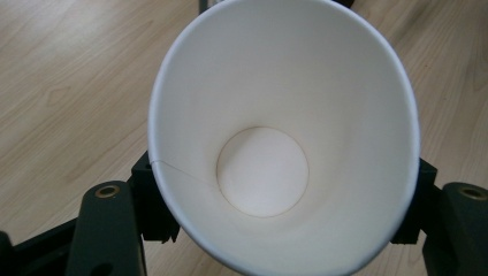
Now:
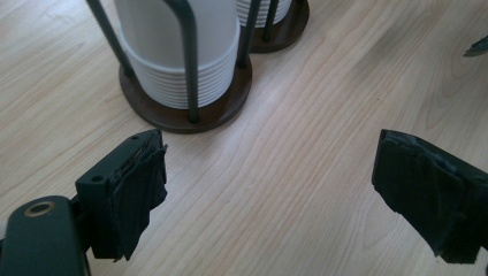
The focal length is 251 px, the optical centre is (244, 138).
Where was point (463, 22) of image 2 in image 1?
out of view
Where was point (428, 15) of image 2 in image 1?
out of view
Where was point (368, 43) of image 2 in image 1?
[409, 17]
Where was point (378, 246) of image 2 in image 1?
hidden
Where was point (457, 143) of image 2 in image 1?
out of view
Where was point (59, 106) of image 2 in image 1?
[139, 75]
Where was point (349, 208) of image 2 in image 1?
hidden
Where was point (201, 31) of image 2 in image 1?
out of view
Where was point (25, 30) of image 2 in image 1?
[99, 9]
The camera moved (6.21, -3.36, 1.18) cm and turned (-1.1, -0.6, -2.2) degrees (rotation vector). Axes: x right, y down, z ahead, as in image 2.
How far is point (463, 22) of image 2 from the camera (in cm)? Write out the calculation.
In image 1: out of view, so can't triangulate
Depth by eye ≈ 28.7 cm
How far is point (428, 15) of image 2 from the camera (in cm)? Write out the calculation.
In image 1: out of view, so can't triangulate
Depth by eye ≈ 28.4 cm
